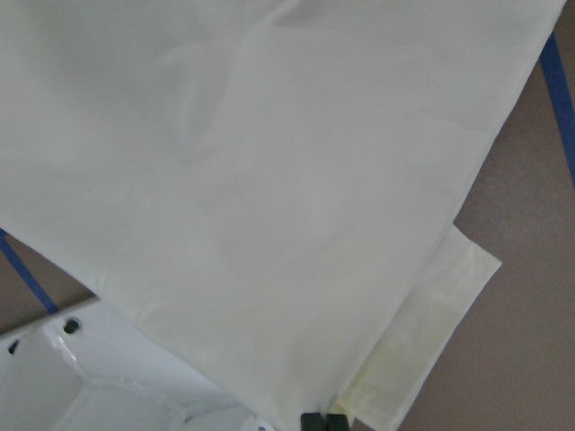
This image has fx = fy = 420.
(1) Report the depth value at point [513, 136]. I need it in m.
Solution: 0.240
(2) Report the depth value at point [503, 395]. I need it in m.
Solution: 0.311
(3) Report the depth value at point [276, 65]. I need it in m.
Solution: 0.237
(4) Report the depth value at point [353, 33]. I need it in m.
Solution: 0.230
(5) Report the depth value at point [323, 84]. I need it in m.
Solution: 0.236
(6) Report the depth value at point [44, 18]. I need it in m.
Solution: 0.246
